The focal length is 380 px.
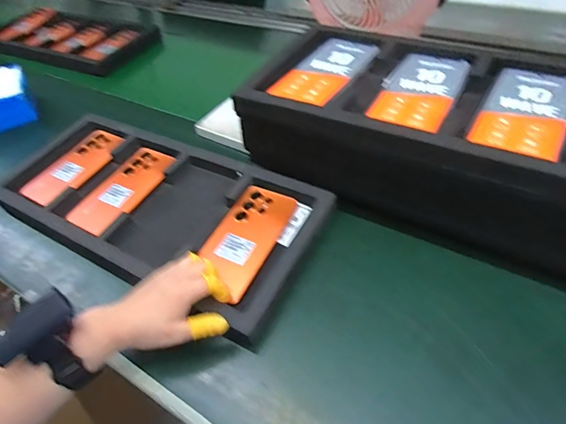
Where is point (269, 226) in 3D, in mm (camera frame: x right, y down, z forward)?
(-19, 18, 497)

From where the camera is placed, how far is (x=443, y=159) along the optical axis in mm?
396

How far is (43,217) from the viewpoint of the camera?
1.679ft

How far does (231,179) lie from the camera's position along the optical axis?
55.0cm

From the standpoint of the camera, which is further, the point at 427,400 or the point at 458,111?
the point at 458,111

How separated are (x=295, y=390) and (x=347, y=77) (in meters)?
0.377

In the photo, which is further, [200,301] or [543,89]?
[543,89]

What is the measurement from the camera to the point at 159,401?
378mm

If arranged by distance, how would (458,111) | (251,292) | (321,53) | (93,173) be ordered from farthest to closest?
(93,173)
(321,53)
(458,111)
(251,292)

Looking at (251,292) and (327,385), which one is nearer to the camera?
(327,385)

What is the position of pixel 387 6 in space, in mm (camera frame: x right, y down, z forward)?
(206, -408, 781)

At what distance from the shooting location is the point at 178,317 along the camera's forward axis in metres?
0.372

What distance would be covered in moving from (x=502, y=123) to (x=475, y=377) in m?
0.252

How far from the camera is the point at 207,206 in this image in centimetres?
51.8

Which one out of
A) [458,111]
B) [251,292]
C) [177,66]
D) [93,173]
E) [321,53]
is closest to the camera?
[251,292]

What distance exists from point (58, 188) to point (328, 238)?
1.352ft

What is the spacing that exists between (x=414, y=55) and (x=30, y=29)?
3.465 ft

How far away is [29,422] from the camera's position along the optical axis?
1.088 feet

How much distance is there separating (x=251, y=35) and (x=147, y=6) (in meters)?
0.409

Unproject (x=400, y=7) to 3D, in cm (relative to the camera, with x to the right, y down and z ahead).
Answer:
(23.1, -40.5, 78.1)

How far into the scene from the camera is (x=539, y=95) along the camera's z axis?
0.441 meters

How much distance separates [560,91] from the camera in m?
0.445

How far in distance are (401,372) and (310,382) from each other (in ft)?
0.294
